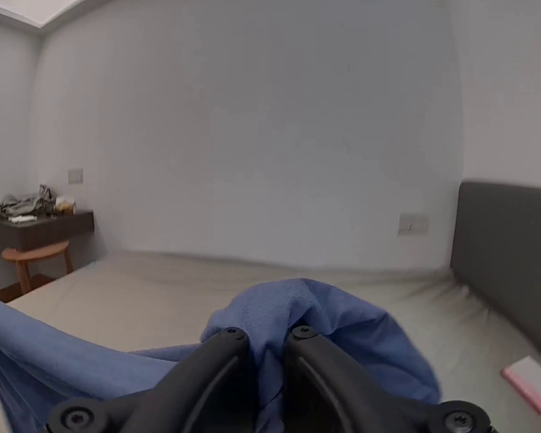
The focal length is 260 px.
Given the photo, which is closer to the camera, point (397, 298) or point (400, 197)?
point (397, 298)

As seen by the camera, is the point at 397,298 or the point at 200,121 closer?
the point at 397,298

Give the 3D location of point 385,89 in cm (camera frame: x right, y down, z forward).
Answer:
(60.3, -65.7, 115.7)

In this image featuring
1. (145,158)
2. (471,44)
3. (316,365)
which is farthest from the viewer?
(145,158)

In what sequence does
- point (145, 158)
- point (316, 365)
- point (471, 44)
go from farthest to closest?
point (145, 158), point (471, 44), point (316, 365)

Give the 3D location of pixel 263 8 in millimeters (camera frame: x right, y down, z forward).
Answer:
(-40, -1183, 1159)

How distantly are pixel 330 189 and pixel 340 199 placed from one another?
0.073 m

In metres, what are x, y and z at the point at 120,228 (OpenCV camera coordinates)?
(-0.990, 0.083, 1.525)

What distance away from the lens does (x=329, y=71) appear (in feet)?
3.886

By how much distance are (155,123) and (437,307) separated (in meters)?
1.719

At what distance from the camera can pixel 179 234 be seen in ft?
4.793

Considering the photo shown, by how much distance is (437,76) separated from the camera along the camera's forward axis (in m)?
1.089

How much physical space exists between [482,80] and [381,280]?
3.731 ft

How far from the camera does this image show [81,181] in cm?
152.0

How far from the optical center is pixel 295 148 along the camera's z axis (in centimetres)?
128.1

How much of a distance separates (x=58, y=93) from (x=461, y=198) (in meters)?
2.842

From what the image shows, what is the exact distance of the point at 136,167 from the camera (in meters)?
1.434

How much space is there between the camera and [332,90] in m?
1.201

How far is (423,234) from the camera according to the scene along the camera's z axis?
1.248 meters

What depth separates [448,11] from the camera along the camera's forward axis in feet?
3.200

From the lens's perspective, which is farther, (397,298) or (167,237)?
(167,237)

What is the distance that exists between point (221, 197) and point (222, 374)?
1.344 metres

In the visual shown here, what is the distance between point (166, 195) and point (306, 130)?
2.850 feet
